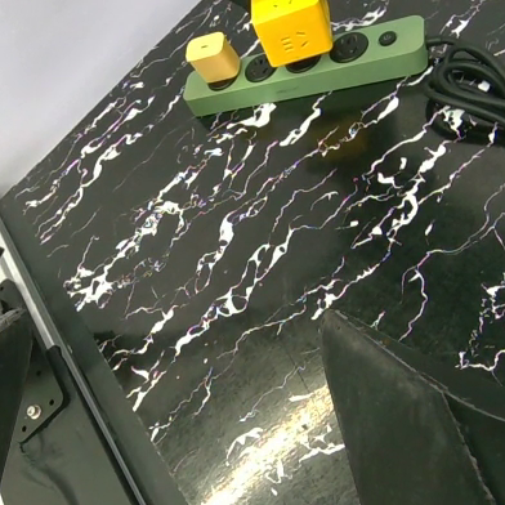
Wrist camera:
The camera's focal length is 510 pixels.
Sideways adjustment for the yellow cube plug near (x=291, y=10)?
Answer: right by 98 mm
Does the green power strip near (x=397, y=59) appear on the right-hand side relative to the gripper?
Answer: yes
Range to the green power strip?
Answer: approximately 453 mm
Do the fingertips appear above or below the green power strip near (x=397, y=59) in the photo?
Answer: below
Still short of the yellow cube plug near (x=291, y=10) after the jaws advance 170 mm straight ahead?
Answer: yes
